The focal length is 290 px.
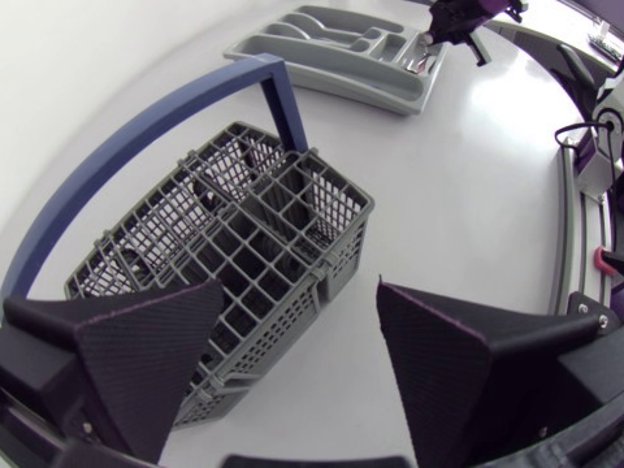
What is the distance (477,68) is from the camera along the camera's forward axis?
470mm

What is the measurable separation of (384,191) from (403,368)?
280 millimetres

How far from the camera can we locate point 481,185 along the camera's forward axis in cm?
33.3

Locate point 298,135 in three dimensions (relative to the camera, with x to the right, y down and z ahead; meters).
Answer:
(-0.009, -0.067, 0.194)

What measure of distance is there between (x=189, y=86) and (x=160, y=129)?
0.027m

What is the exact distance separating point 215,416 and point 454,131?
0.461 metres

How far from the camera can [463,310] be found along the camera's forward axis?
0.205ft

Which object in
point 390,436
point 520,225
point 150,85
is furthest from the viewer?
point 150,85

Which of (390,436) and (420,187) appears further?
(420,187)

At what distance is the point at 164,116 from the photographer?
0.362ft

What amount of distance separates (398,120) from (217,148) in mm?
283

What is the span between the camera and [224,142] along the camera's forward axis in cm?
24.0

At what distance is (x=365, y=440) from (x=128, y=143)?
0.928 ft

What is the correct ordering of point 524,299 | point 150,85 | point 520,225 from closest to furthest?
point 524,299 → point 520,225 → point 150,85

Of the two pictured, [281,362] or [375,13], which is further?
[375,13]

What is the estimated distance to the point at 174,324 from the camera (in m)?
0.073

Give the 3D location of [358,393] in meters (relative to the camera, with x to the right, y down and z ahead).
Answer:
(0.041, 0.147, 0.240)

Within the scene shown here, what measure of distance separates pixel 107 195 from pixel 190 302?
41.5 centimetres

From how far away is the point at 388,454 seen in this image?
0.208 meters

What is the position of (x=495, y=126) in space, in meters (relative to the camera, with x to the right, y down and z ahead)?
(0.297, -0.167, 0.384)

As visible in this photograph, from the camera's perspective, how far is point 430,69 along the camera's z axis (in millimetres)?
451

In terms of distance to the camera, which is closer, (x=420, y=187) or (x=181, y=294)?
(x=181, y=294)

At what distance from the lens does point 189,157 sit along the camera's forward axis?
0.228 meters
